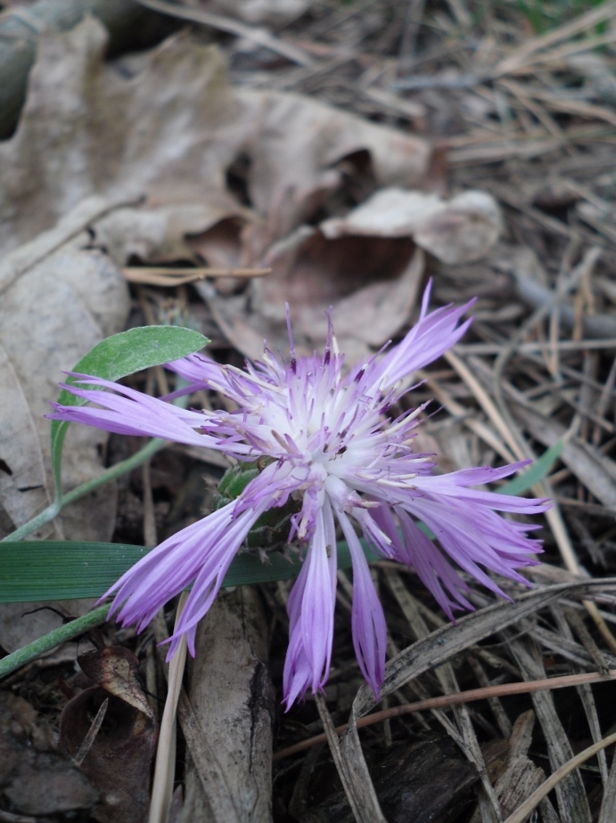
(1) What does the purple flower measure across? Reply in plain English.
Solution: About 0.051 m.
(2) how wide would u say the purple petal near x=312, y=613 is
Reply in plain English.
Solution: The purple petal near x=312, y=613: about 0.004 m.
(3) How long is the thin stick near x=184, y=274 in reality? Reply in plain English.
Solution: 0.021 m end to end.
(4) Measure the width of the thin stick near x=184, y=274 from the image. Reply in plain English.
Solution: Around 0.002 m, I'd say.
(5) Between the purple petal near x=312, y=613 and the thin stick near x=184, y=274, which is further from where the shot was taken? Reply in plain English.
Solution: The thin stick is further away.
